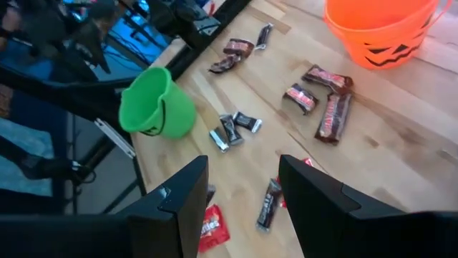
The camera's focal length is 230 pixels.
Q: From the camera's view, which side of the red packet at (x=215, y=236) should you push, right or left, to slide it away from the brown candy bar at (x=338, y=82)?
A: Right.
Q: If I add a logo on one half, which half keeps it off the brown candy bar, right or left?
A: Left.
